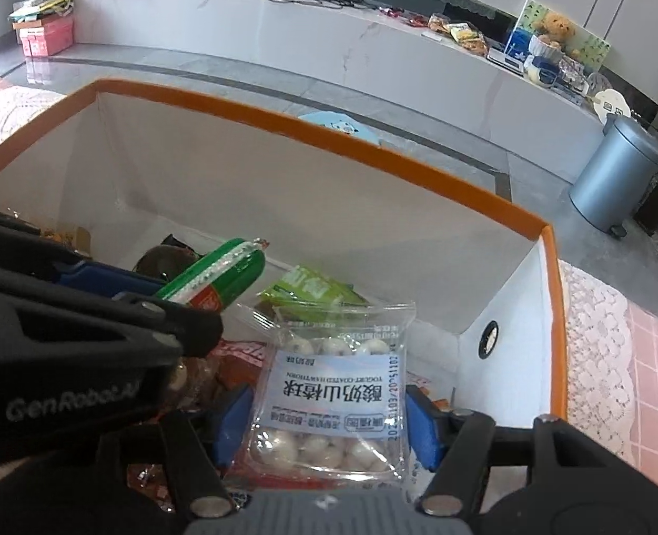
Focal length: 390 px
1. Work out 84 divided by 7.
84 divided by 7 is 12.
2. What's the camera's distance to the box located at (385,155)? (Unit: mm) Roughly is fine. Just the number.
192
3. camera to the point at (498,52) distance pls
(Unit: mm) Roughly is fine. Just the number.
1304
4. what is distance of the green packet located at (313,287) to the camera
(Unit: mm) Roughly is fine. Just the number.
216
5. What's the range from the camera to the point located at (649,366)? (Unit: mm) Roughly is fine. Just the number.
294
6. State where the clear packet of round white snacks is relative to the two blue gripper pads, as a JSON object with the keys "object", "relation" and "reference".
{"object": "clear packet of round white snacks", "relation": "between", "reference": "two blue gripper pads"}
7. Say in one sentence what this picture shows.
A black and blue gripper is at a clear packet of round white snacks in an orange-rimmed white container of packaged goods.
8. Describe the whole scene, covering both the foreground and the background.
A black gripper with blue pads is positioned around a clear packet of pale round snacks, over a white container with an orange rim that holds other packaged items. The container rests on a surface with a pink grid pattern and lacy cloth. Behind it are a grey tiled floor, a grey bin and a long white ledge with assorted items, including a teddy bear picture.
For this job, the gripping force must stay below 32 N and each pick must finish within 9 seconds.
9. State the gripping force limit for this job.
The gripping force must stay below 32 N.
